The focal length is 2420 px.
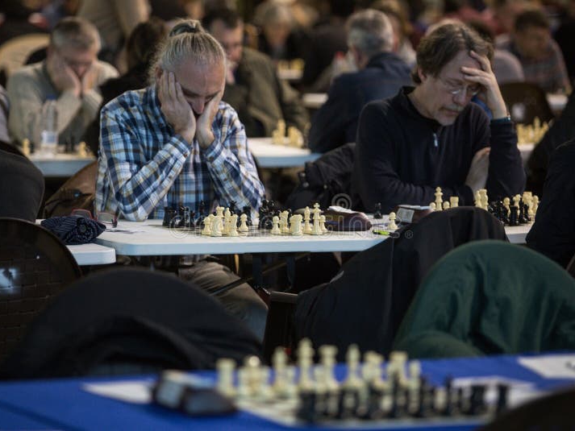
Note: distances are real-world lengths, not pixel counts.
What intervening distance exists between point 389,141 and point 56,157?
112 inches

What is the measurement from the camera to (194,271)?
877 centimetres

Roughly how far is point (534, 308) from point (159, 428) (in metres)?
1.87

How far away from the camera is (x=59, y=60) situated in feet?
44.5

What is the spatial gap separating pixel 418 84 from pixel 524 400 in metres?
5.53

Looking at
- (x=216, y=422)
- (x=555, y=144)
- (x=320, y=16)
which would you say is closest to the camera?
(x=216, y=422)

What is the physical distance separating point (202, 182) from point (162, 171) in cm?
46

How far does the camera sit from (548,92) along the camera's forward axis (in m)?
19.2

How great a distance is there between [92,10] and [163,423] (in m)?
14.2

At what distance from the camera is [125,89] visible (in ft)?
39.5

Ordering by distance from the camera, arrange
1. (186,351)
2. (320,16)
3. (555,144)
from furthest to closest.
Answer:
(320,16) > (555,144) > (186,351)

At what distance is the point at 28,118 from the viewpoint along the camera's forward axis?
43.7 feet

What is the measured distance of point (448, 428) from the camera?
4238mm

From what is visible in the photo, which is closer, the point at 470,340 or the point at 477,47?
the point at 470,340

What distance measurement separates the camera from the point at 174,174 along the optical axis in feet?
28.1

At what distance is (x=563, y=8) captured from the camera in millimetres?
29011

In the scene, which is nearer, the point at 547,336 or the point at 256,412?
the point at 256,412

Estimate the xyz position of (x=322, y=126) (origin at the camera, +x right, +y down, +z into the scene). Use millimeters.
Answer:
(175, -448, 12211)

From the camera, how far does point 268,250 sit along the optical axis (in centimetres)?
786

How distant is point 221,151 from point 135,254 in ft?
4.06

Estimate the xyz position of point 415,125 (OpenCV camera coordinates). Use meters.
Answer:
(0.51, -0.36, 9.54)

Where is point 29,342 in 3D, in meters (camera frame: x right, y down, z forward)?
(-0.52, 0.26, 4.91)

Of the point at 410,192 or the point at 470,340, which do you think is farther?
the point at 410,192
